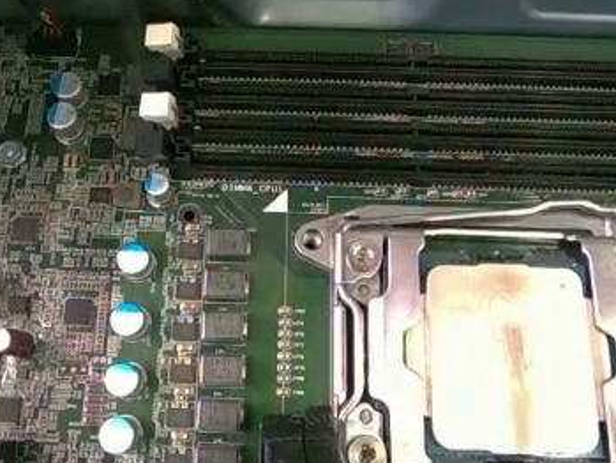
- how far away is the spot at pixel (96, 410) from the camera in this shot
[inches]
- 6.7 in
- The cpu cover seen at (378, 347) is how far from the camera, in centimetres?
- 17.2 cm
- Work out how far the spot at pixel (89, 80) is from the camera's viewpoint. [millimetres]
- 190 mm
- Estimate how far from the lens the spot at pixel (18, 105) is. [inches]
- 7.4 in
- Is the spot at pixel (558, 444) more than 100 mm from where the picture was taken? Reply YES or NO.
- YES
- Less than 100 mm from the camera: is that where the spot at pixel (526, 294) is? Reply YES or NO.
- NO
